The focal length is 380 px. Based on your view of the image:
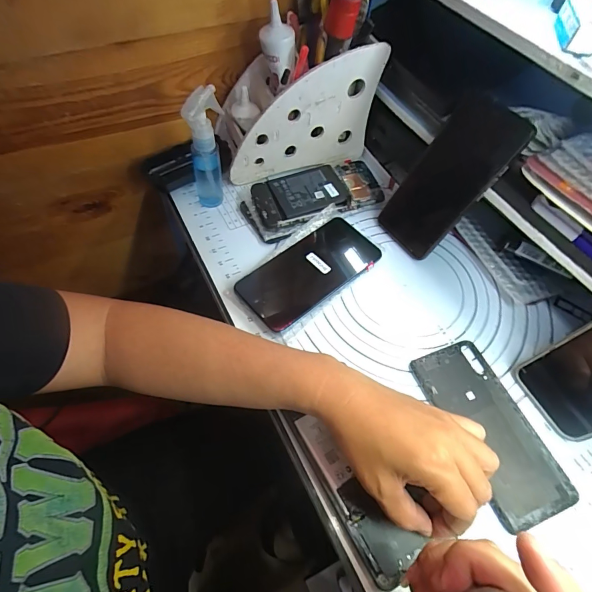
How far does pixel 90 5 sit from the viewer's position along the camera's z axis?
324 millimetres

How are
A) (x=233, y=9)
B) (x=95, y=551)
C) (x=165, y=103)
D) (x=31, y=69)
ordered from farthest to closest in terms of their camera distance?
(x=165, y=103) > (x=233, y=9) > (x=31, y=69) > (x=95, y=551)

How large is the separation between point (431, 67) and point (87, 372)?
456 millimetres

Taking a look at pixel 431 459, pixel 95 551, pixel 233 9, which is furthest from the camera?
pixel 233 9

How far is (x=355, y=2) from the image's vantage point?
0.348 m

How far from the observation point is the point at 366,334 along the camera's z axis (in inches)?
15.30

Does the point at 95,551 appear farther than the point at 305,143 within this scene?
No

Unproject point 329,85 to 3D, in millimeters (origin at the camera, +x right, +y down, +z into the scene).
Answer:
(35, -227, 410)

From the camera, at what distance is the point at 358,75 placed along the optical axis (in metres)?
0.413

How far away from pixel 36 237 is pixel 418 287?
48.8 cm

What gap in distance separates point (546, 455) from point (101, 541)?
386 millimetres

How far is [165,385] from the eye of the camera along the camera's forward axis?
333 mm

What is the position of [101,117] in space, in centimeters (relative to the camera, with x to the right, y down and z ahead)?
(-21.8, -20.0, 41.2)

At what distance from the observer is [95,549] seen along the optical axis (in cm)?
29.4

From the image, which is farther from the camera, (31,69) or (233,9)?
(233,9)

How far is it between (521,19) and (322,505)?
44.1 centimetres

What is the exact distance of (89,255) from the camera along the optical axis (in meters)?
0.540

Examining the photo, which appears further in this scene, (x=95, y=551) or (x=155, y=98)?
(x=155, y=98)

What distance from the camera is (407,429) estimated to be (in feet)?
0.875

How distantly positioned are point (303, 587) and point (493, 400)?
0.749 meters

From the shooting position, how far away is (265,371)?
12.01 inches

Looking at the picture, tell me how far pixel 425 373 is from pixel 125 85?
43.3cm

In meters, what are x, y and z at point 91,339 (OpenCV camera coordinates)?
(-0.179, 0.038, 0.318)
